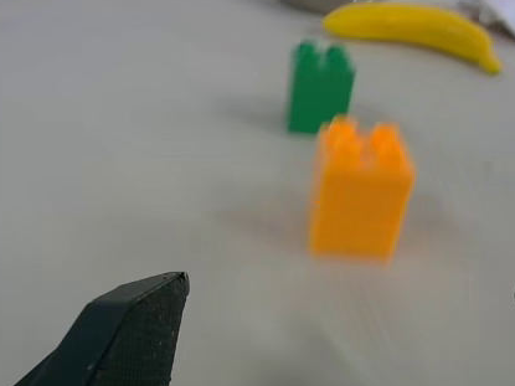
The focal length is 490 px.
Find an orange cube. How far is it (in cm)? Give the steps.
Position in the image: (360, 186)
Endpoints: (355, 258), (369, 130)
Size in pixels = √((369 - 355)² + (258 - 130)²) = 129 px
Physical size ≈ 5.2 cm
Depth = focal length × physical size / size in pixels = 490 × 5.2 / 129 = 19.8 cm
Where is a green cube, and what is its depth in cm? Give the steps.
Position in the image: (320, 85)
Endpoints: (290, 86), (352, 90)
Size in pixels = √((352 - 290)² + (90 - 86)²) = 62 px
Physical size ≈ 3.4 cm
Depth = focal length × physical size / size in pixels = 490 × 3.4 / 62 = 26.9 cm
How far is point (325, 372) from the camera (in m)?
0.150
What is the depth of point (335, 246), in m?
0.197
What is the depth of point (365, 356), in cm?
15.9
